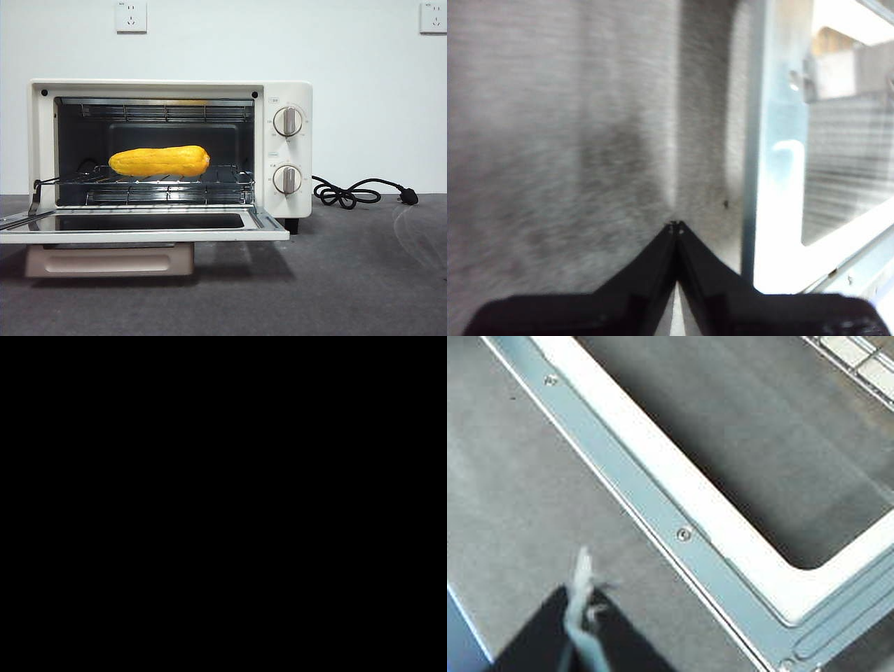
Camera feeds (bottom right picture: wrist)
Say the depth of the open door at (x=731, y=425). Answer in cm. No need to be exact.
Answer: 42
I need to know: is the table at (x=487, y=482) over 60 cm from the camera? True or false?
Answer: False
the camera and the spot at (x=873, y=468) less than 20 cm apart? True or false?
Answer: False
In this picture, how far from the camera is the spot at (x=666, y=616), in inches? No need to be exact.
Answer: 15
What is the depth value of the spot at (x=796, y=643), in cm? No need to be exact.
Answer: 33
